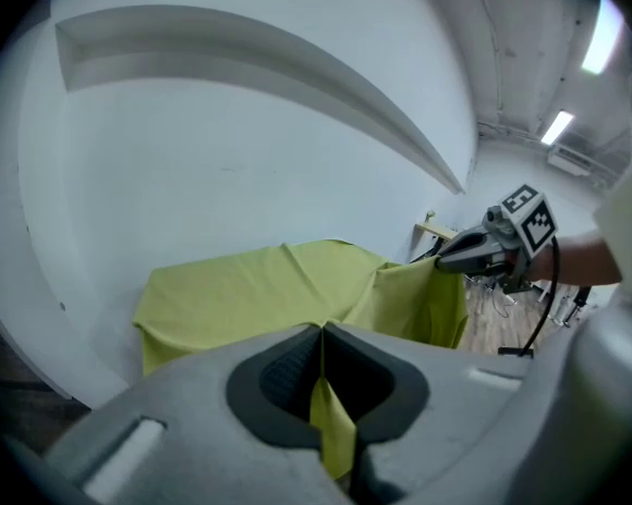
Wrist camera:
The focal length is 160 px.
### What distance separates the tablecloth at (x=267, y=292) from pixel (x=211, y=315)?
around 148 millimetres

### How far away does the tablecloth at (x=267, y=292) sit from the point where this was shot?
around 425 millimetres

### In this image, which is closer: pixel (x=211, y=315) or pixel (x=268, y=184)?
pixel (x=211, y=315)

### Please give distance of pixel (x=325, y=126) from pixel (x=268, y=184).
around 365 millimetres

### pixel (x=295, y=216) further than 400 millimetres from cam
yes

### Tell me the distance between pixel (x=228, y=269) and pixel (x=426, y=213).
around 2270 millimetres

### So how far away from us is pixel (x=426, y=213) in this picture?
around 1863 millimetres

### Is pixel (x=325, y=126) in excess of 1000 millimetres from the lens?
no

